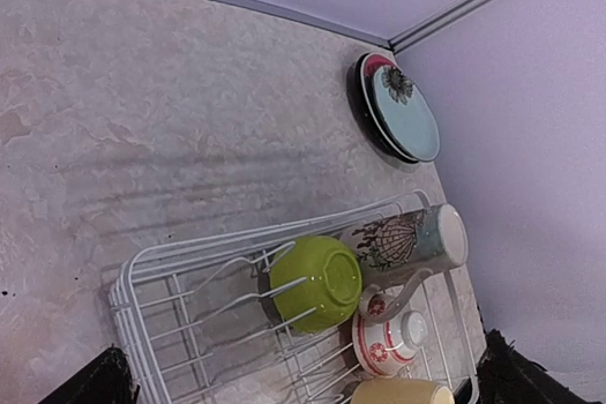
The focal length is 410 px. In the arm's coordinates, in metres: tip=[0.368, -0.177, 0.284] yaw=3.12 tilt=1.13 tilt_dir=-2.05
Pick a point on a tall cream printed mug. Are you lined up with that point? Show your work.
Tall cream printed mug: pixel (406, 248)
Spot straight below the gripper: (72, 354)
Gap right in the image ≈ 0.302 m
Gap up in the image ≈ 0.129 m
Image right, in the arm's axes = (cos(yaw), sin(yaw)) = (cos(3.12), sin(3.12)) = (-1.000, 0.022)
Image up, in the arm's axes = (-sin(yaw), cos(yaw)) = (-0.022, -1.000)
Move = gap right · image right + gap up · image up = 0.302 · (-1.000, 0.022) + 0.129 · (-0.022, -1.000) = (-0.305, -0.122) m
New position = tip + move = (0.368, -0.177) + (-0.305, -0.122) = (0.063, -0.299) m
Distance to move = √((-0.305)² + (-0.122)²) = 0.328 m
Lined up (within 0.02 m)? 0.328 ≥ 0.02, so no
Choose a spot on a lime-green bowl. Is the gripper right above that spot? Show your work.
Lime-green bowl: pixel (329, 289)
Spot straight below the gripper: (72, 354)
Gap right in the image ≈ 0.223 m
Gap up in the image ≈ 0.083 m
Image right, in the arm's axes = (cos(yaw), sin(yaw)) = (cos(3.12), sin(3.12)) = (-1.000, 0.022)
Image up, in the arm's axes = (-sin(yaw), cos(yaw)) = (-0.022, -1.000)
Move = gap right · image right + gap up · image up = 0.223 · (-1.000, 0.022) + 0.083 · (-0.022, -1.000) = (-0.225, -0.078) m
New position = tip + move = (0.368, -0.177) + (-0.225, -0.078) = (0.143, -0.255) m
Distance to move = √((-0.225)² + (-0.078)²) = 0.238 m
Lined up (within 0.02 m)? 0.238 ≥ 0.02, so no
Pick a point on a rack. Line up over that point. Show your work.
Rack: pixel (224, 373)
Spot straight below the gripper: (72, 354)
Gap right in the image ≈ 0.150 m
Gap up in the image ≈ -0.003 m
Image right, in the arm's axes = (cos(yaw), sin(yaw)) = (cos(3.12), sin(3.12)) = (-1.000, 0.022)
Image up, in the arm's axes = (-sin(yaw), cos(yaw)) = (-0.022, -1.000)
Move = gap right · image right + gap up · image up = 0.150 · (-1.000, 0.022) + (-0.003) · (-0.022, -1.000) = (-0.150, 0.006) m
New position = tip + move = (0.368, -0.177) + (-0.150, 0.006) = (0.218, -0.171) m
Distance to move = √((-0.150)² + 0.006²) = 0.150 m
Lined up to begin with (within 0.02 m)? 0.150 ≥ 0.02, so no
